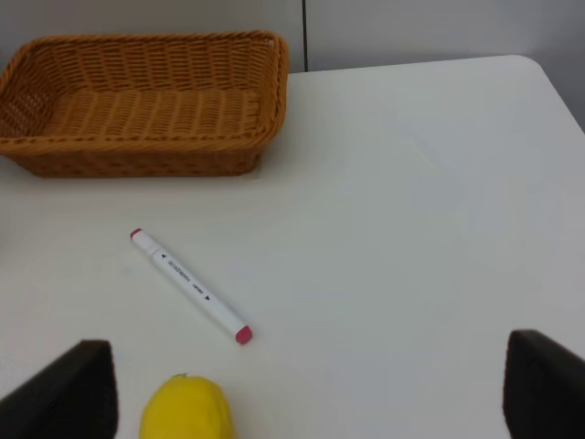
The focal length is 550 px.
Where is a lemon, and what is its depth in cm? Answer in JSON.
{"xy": [187, 409], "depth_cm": 33.6}
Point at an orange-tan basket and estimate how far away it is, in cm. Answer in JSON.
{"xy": [165, 104], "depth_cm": 61.9}
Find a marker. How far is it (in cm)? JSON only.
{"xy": [161, 258], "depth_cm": 45.5}
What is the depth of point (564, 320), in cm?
41.9
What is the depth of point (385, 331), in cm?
42.0
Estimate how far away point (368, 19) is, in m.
0.63
